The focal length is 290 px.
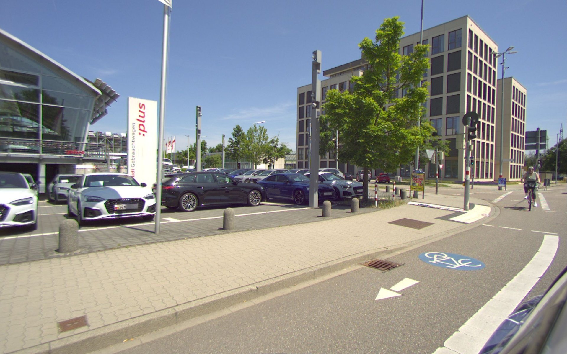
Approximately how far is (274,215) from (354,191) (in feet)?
20.3

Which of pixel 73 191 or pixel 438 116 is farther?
pixel 438 116

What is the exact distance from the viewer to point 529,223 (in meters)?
8.48

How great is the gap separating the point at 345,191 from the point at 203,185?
22.1 feet

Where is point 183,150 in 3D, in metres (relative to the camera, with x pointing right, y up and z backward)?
(-25.01, 5.81, -76.41)

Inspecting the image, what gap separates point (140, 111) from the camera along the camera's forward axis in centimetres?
1241

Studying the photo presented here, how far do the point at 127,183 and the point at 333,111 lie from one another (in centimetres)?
842

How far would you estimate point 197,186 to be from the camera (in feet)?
35.4

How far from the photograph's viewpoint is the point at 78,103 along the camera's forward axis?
22695 mm

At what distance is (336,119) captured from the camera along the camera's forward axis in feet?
36.4

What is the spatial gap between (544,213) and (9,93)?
44.6 meters

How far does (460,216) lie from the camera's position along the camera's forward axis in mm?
9429

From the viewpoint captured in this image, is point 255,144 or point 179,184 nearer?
point 179,184

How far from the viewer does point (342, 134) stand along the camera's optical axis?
12348mm

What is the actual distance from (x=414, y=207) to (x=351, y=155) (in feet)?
9.84

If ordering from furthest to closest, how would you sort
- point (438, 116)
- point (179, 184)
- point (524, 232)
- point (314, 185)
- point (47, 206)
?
point (438, 116) → point (47, 206) → point (314, 185) → point (179, 184) → point (524, 232)

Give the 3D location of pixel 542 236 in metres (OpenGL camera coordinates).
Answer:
(6.10, -1.40, -6.82)

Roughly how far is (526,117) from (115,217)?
9610cm

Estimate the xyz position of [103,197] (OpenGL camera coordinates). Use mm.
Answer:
(-4380, -574, -7271)

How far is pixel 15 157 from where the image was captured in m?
18.5

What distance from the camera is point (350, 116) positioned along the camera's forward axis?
11868mm

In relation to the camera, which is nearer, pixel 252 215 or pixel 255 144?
pixel 252 215

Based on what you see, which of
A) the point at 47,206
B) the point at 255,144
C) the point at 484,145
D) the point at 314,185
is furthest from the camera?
the point at 484,145
